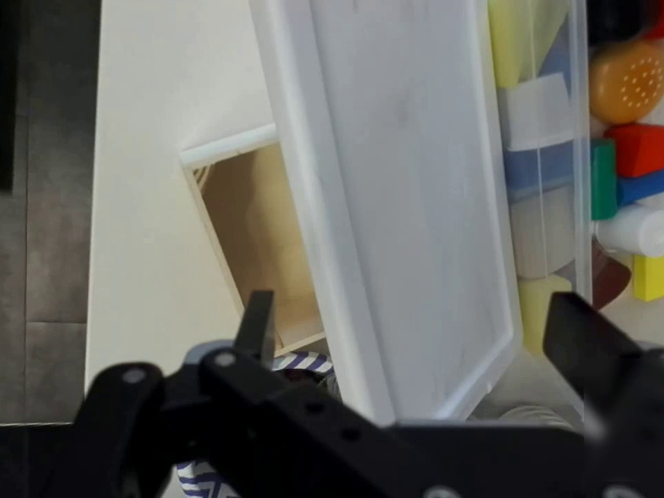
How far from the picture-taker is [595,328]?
0.14m

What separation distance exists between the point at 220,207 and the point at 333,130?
128 mm

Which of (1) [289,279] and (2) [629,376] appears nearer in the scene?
(2) [629,376]

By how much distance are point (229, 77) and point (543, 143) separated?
0.22 metres

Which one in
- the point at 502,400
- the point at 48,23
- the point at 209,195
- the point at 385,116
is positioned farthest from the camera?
the point at 48,23

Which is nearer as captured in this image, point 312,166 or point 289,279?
point 312,166

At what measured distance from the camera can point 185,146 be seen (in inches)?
12.87

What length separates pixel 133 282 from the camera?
13.41 inches

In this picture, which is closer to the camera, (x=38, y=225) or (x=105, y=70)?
(x=105, y=70)

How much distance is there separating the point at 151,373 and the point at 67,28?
1.16 meters

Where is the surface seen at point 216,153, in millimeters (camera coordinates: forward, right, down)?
(274, -63, -52)

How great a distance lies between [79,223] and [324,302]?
1.08 meters

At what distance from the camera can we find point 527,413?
1.523ft

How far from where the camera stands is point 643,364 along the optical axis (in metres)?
0.12

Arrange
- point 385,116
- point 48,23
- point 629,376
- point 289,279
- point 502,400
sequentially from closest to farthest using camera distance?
point 629,376 < point 385,116 < point 289,279 < point 502,400 < point 48,23

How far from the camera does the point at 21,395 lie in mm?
1218

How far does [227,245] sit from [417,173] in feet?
0.45

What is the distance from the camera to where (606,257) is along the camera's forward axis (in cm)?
44.1

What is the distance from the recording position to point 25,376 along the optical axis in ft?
3.97

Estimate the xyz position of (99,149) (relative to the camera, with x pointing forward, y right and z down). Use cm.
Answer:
(31.3, -14.5, -6.2)

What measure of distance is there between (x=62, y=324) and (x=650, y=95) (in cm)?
123.6

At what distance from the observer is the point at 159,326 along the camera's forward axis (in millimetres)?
355

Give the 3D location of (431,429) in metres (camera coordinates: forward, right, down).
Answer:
(0.097, 0.019, 0.034)
